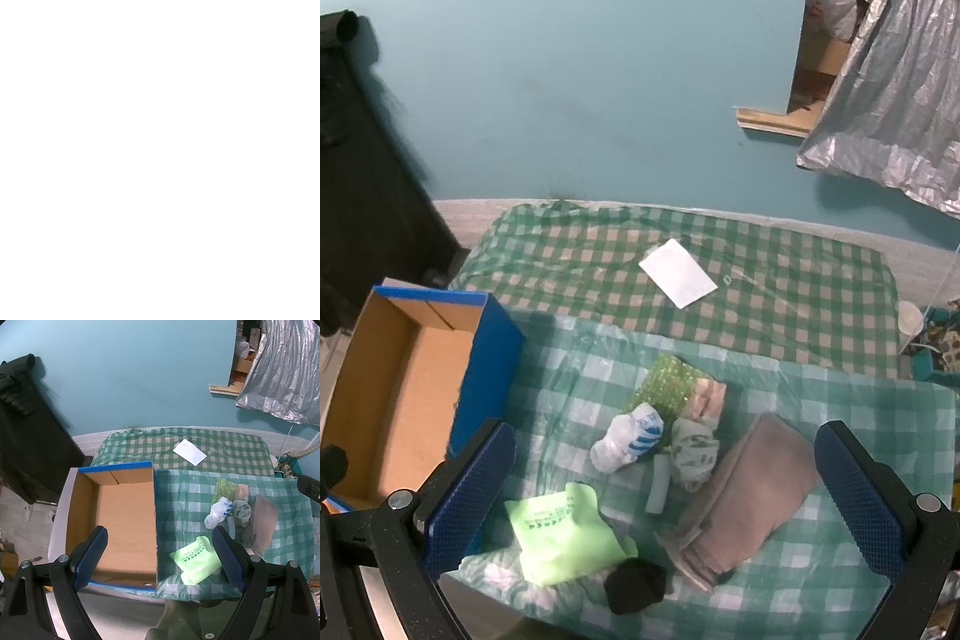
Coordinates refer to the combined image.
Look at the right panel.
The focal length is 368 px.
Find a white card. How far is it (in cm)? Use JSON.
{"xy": [677, 272], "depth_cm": 89.9}
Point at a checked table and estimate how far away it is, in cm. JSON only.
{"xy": [799, 304], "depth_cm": 86.3}
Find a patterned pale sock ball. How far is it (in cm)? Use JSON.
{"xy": [695, 452], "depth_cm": 35.3}
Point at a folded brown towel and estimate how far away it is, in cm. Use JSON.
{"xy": [748, 501], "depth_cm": 33.6}
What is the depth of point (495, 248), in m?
0.97
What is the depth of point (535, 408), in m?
0.43
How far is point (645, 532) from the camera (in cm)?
35.6
